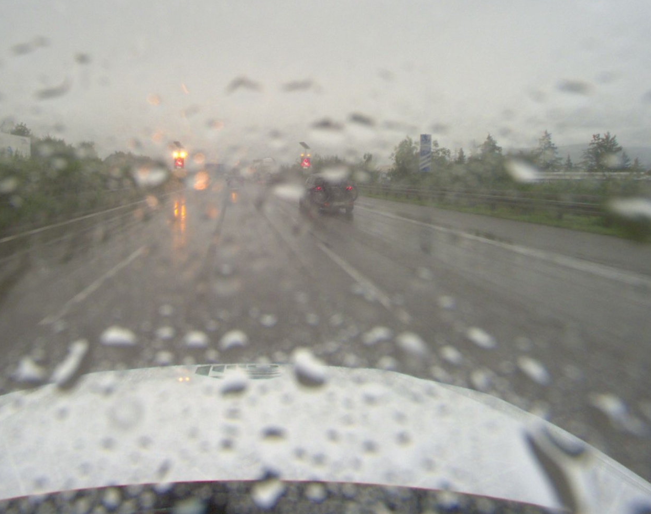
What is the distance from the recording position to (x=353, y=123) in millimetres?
30637

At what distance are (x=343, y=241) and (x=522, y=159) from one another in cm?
1573

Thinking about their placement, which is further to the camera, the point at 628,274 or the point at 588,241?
the point at 588,241

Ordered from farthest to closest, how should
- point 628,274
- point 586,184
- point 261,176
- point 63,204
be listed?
point 261,176 > point 586,184 > point 63,204 > point 628,274

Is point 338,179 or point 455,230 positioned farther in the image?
point 455,230

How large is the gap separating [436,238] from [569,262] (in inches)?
857

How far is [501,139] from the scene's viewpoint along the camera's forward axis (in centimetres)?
2994

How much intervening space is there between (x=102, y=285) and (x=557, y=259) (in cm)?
779

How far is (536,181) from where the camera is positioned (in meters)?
26.6

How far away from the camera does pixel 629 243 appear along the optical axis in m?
12.6

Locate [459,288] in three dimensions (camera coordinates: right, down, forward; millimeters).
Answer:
(1652, 337, 7232)

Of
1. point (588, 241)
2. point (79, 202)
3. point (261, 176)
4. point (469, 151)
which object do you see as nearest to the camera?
point (588, 241)

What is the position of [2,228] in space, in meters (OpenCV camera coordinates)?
(-8.88, -0.70, 12.66)

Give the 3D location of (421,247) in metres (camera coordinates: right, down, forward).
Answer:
(5.23, -0.79, 31.59)

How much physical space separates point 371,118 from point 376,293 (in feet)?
83.7

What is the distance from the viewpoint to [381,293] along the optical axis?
22.4 feet

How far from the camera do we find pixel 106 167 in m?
27.5

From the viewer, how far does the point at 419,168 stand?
3098cm

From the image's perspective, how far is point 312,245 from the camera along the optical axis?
1910 centimetres

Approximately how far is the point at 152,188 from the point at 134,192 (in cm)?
801

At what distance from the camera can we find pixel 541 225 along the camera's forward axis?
52.2 ft

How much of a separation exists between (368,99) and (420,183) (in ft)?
18.9

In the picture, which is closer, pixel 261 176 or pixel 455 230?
pixel 455 230
